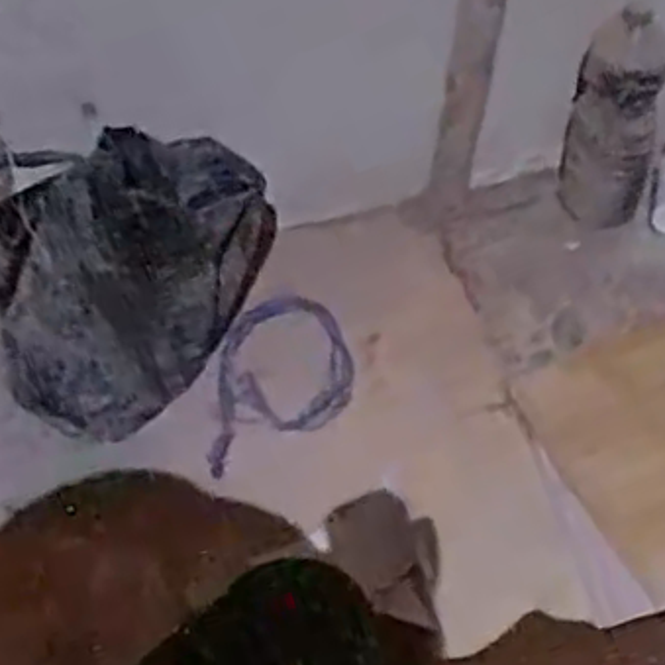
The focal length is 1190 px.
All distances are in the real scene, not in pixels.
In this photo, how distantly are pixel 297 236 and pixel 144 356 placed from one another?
0.270 metres

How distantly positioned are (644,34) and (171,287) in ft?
1.852

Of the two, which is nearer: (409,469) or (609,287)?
(409,469)

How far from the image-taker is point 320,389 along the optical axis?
1.345 metres

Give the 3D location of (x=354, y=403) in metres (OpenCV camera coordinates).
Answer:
(0.025, 0.080, 1.338)

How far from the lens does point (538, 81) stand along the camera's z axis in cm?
137.1

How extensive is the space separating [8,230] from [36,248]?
30 mm

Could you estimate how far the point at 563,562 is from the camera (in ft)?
3.956

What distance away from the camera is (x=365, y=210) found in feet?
4.788

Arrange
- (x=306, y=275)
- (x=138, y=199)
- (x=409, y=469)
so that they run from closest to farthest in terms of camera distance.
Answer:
(x=138, y=199), (x=409, y=469), (x=306, y=275)

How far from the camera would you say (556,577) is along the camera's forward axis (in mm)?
1200

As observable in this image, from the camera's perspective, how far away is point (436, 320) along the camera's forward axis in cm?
138.6

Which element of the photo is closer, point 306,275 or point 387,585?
point 387,585

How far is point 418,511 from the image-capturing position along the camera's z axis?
4.131ft

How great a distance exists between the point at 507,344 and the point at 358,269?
7.96 inches

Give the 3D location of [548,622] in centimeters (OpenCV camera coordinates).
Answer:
(21.6, 29.1, 118.0)

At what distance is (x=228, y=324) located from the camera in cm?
133.8

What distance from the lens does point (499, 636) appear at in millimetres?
1188

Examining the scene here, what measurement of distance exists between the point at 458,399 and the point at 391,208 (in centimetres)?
27.7

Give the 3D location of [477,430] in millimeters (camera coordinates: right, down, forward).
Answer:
(161, 109, 1312)

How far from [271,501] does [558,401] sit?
1.116 feet

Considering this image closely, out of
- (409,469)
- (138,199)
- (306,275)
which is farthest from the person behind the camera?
(306,275)

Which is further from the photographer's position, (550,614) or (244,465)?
(244,465)
